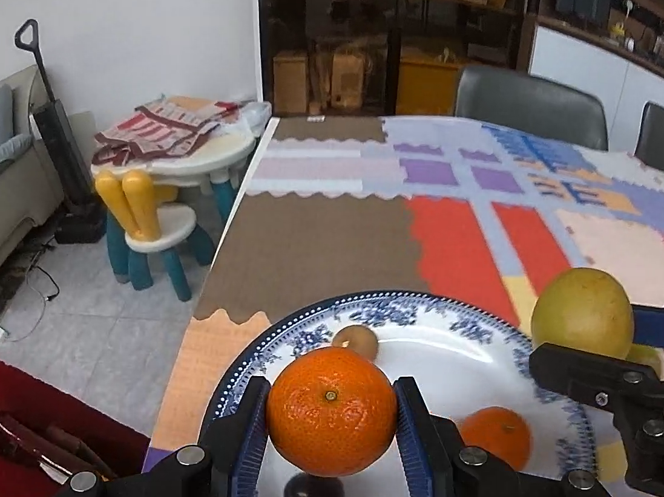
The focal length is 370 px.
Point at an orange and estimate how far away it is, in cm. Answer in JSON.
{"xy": [333, 413], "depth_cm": 9.0}
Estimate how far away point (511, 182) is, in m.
0.410
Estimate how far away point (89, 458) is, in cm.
24.2
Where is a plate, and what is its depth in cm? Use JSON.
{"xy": [497, 370], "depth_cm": 21.1}
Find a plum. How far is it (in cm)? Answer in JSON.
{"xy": [315, 495], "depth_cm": 14.4}
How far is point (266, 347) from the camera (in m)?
0.215
